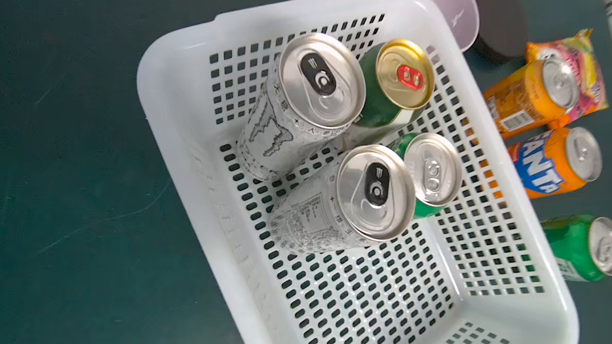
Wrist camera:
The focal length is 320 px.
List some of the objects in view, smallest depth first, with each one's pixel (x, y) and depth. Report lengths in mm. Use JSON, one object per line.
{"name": "white energy drink can", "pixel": [310, 94], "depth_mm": 175}
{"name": "white energy drink can", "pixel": [367, 197], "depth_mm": 178}
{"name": "green soda can", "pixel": [434, 165], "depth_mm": 235}
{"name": "green soda can", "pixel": [399, 74], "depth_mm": 239}
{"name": "orange soda can", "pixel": [560, 160], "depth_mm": 310}
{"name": "orange soda can", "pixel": [537, 94], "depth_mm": 319}
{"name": "colorful snack bag", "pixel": [577, 51], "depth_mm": 481}

